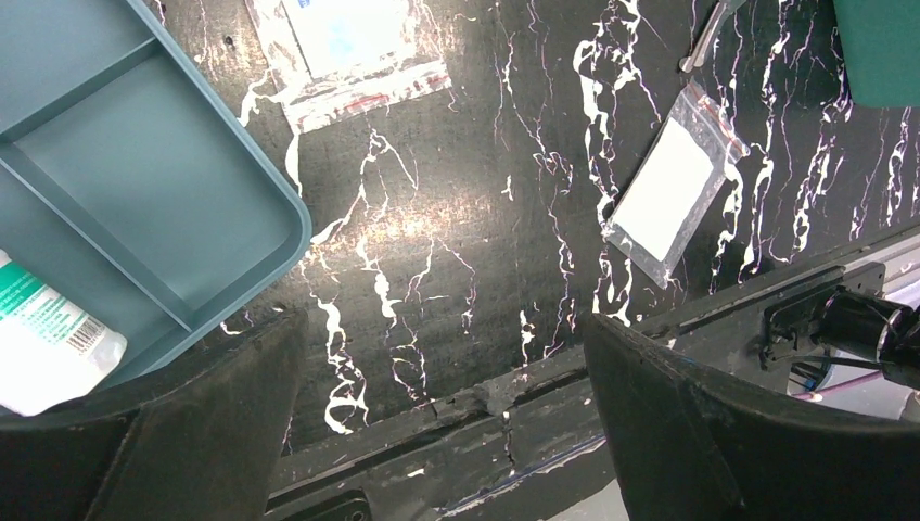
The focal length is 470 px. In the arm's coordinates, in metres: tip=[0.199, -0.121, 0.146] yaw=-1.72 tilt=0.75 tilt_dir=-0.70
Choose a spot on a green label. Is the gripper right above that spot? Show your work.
Green label: pixel (27, 288)
Going straight down, the gripper lands at: (344, 243)
Gap right in the image ≈ -0.134 m
Gap up in the image ≈ 0.000 m
Image right, in the arm's axes = (cos(yaw), sin(yaw)) = (cos(-1.72), sin(-1.72)) = (-0.149, -0.989)
Image up, in the arm's axes = (-sin(yaw), cos(yaw)) = (0.989, -0.149)
Move = gap right × image right + gap up × image up = -0.134 × (-0.149, -0.989) + 0.000 × (0.989, -0.149) = (0.020, 0.133) m
Goal = tip + move = (0.199, -0.121) + (0.020, 0.133) = (0.219, 0.012) m
Distance to move = √(0.020² + 0.133²) = 0.134 m
Lined up (within 0.02 m)? 0.134 ≥ 0.02, so no
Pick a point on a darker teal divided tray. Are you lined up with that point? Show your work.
Darker teal divided tray: pixel (154, 219)
Going straight down, the gripper lands at: (344, 243)
Gap right in the image ≈ -0.090 m
Gap up in the image ≈ 0.020 m
Image right, in the arm's axes = (cos(yaw), sin(yaw)) = (cos(-1.72), sin(-1.72)) = (-0.149, -0.989)
Image up, in the arm's axes = (-sin(yaw), cos(yaw)) = (0.989, -0.149)
Move = gap right × image right + gap up × image up = -0.090 × (-0.149, -0.989) + 0.020 × (0.989, -0.149) = (0.033, 0.086) m
Goal = tip + move = (0.199, -0.121) + (0.033, 0.086) = (0.232, -0.035) m
Distance to move = √(0.033² + 0.086²) = 0.092 m
Lined up (within 0.02 m)? 0.092 ≥ 0.02, so no
